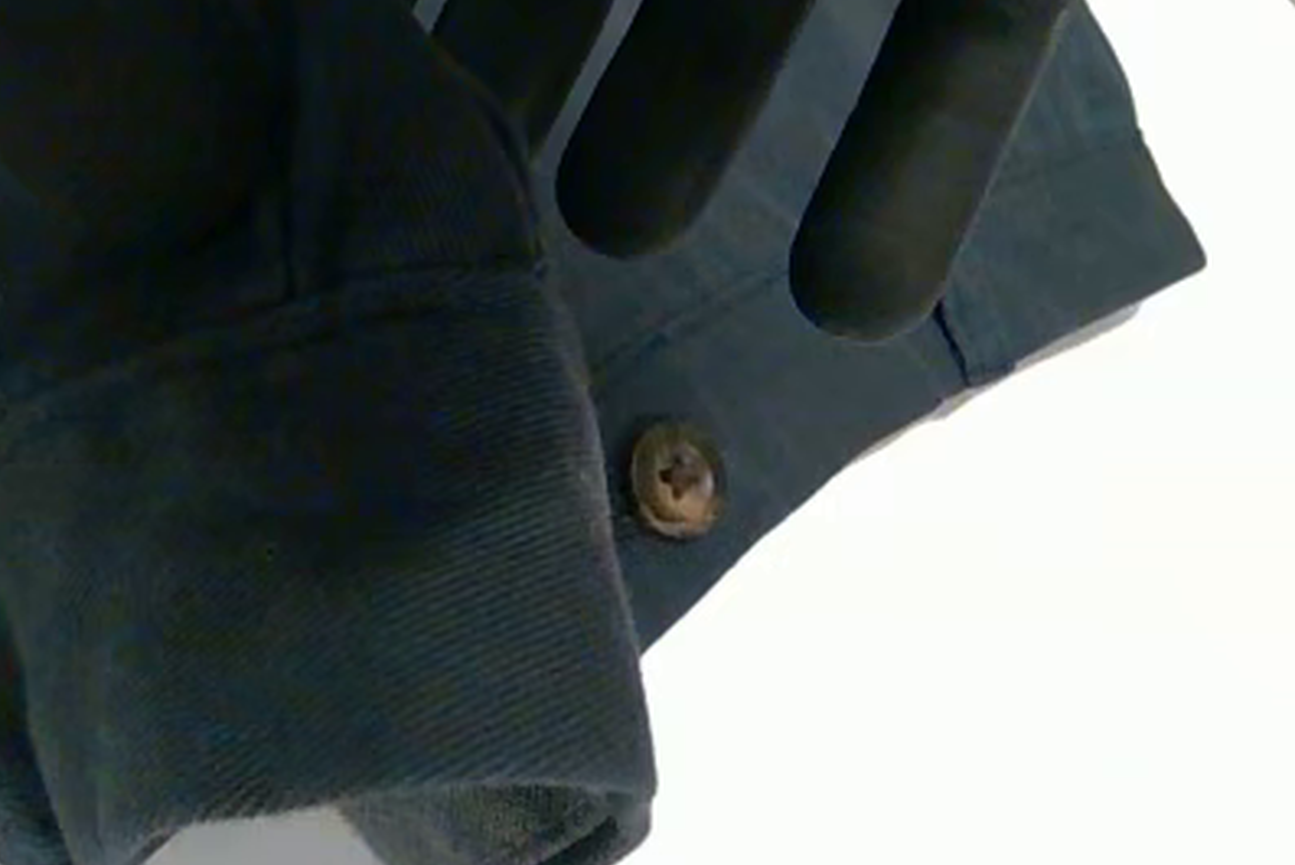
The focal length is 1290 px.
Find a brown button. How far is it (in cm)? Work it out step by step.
Location: (670, 481)
Opposite edges: (673, 425), (673, 536)
Size in pixels = 536 - 425 = 111 px
Physical size ~ 2.0 cm
Distance = focal length * physical size / size in pixels = 1290 * 2.0 / 111 = 23.2 cm
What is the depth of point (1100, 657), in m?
0.261
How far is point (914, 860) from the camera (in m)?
0.211
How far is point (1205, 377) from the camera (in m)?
0.345
